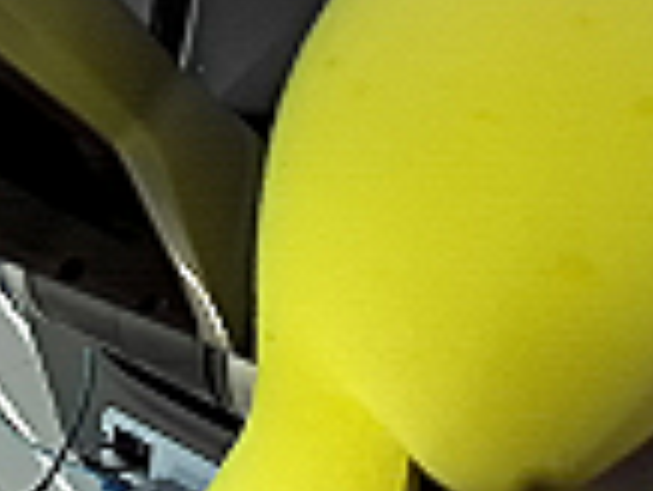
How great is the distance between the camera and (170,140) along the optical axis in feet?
0.54

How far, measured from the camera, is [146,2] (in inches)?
13.16

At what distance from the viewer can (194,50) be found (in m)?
0.36

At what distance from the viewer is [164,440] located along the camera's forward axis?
392 millimetres

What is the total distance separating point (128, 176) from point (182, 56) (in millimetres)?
231

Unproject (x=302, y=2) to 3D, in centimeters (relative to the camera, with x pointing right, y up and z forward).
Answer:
(-1.4, 14.5, 31.2)

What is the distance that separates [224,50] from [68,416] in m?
0.32

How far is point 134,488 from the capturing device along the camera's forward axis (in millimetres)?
399

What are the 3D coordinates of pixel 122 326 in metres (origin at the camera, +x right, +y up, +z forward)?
(-0.097, -0.039, 0.263)

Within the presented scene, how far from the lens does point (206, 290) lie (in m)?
0.18

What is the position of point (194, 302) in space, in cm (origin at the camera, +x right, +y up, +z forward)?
(-4.4, -1.9, 18.4)

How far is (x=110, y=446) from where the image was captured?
1.401ft

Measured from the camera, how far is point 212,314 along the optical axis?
18.4 centimetres

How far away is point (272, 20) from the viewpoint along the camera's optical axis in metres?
0.32

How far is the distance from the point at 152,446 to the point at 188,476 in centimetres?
3.7
